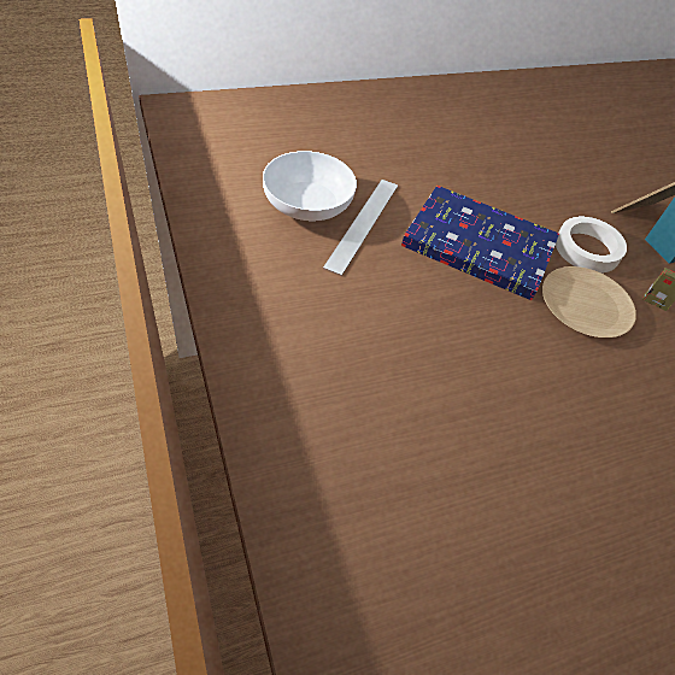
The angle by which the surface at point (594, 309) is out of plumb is 90°.
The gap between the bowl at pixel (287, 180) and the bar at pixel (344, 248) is 2.5 cm.
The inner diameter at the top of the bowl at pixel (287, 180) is 14.0 cm.
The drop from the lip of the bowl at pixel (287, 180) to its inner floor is 4.0 cm.
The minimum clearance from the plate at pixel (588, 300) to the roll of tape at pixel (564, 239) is 0.8 cm.
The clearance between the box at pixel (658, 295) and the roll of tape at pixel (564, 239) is 6.1 cm.
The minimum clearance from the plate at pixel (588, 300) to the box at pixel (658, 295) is 2.9 cm.
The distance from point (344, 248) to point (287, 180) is 16.7 cm.
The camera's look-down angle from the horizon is 52°.
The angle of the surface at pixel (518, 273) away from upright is 90°.
